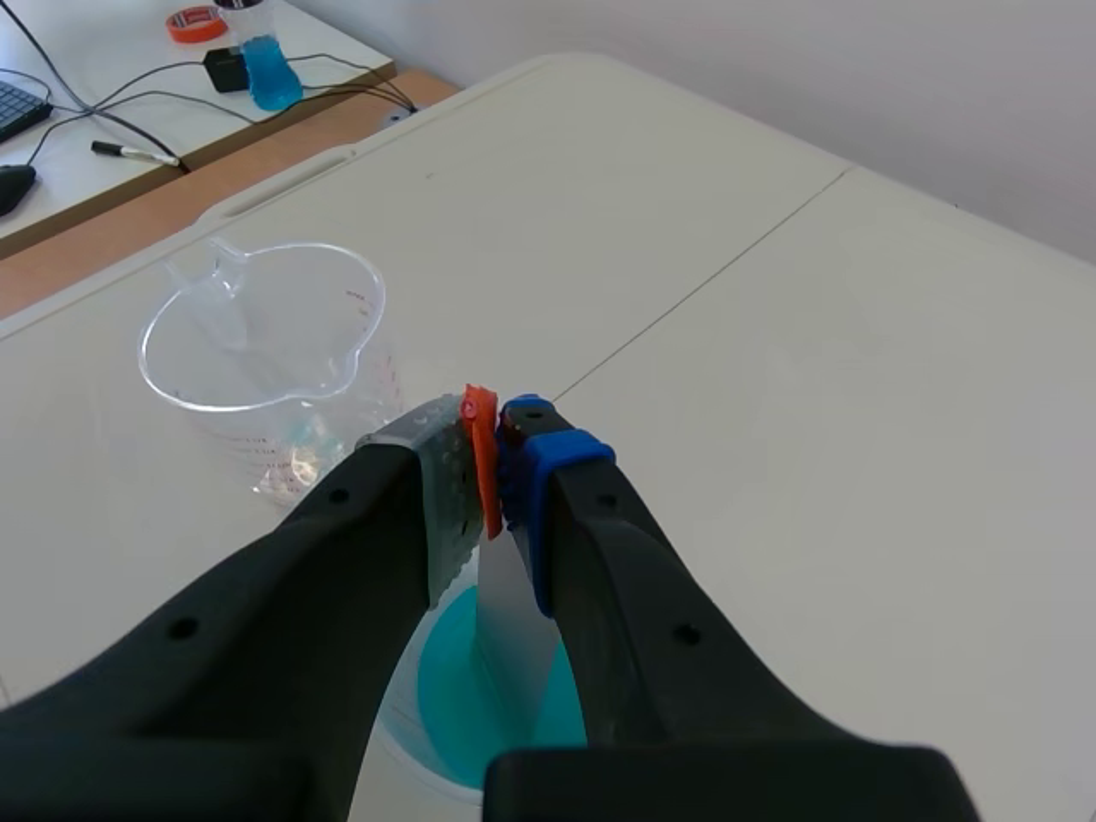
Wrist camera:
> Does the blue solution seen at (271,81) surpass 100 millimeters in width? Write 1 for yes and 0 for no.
0
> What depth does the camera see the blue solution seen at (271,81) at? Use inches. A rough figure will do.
36 inches
